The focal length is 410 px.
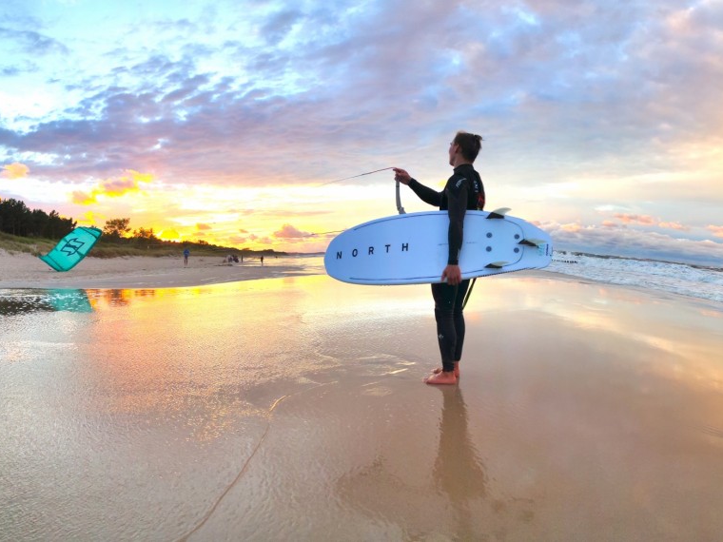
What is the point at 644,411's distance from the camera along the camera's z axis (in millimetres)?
2629

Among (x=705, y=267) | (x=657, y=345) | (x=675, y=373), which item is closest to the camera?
(x=675, y=373)

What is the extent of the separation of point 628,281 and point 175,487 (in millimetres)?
13886

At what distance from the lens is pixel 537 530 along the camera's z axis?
1537 mm

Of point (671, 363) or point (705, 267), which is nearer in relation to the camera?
point (671, 363)

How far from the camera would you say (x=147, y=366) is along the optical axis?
3.42m

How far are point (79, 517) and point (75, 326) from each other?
4.13 metres

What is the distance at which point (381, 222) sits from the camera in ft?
13.2

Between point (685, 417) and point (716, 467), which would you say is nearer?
point (716, 467)

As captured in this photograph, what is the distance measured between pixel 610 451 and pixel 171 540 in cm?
205

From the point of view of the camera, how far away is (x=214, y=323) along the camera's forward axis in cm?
525

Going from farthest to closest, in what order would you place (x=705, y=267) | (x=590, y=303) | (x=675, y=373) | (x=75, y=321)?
(x=705, y=267), (x=590, y=303), (x=75, y=321), (x=675, y=373)

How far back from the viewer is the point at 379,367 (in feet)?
11.4

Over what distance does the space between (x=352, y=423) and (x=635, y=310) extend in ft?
20.2

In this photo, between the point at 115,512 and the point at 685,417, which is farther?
the point at 685,417

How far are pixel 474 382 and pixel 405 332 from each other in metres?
1.69

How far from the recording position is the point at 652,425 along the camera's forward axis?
2.42 m

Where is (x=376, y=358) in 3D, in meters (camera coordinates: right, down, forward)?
(0.13, 0.80, 3.74)

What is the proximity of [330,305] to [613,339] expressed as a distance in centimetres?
401

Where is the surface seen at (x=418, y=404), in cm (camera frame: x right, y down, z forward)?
(37, 87, 268)

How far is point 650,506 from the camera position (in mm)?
1678

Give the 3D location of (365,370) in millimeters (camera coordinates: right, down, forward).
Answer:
(35, 820, 3377)

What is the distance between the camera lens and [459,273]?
3095mm
